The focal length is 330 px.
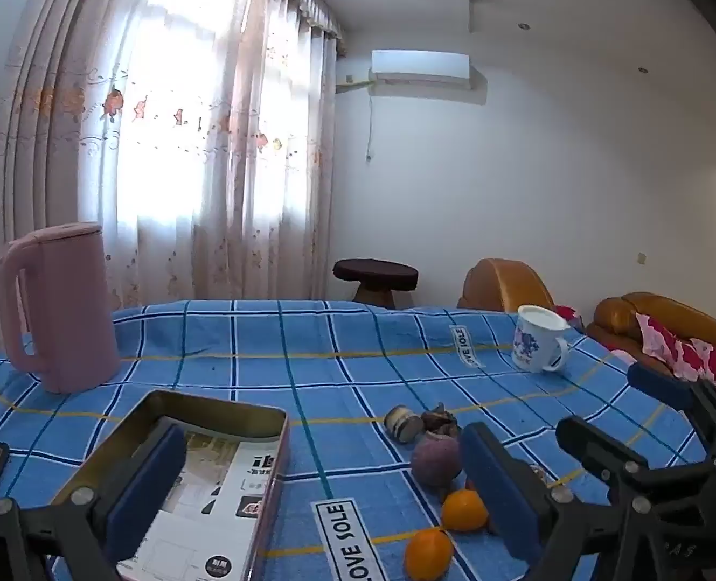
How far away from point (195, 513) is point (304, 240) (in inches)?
86.86

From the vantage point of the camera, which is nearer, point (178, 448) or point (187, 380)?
point (178, 448)

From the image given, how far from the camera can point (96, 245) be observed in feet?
1.064

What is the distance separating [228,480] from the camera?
9.27 inches

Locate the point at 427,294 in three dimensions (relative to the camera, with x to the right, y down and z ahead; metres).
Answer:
(0.578, 0.029, 2.698)

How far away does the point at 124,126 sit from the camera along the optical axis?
0.824 m

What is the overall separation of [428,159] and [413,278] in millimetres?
1027

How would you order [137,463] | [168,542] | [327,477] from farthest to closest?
1. [327,477]
2. [168,542]
3. [137,463]

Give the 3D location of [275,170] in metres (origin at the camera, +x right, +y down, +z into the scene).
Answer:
(-0.490, -0.748, 1.893)

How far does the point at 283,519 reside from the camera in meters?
0.206

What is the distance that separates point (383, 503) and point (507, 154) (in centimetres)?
272.6

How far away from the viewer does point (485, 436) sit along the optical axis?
9.6 centimetres

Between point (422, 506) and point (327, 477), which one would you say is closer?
point (422, 506)

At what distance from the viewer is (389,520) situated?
0.712 feet

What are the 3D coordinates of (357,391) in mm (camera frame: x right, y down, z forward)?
(1, 130, 413)

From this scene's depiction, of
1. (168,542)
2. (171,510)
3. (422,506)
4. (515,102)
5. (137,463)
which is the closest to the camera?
(137,463)

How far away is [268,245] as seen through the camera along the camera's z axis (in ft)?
6.238

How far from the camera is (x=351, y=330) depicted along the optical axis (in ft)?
1.739

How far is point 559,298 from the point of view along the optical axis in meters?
2.405

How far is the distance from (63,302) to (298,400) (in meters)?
0.327

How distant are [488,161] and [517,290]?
1.422m

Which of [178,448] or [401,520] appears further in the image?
[401,520]

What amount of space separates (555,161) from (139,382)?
9.638ft
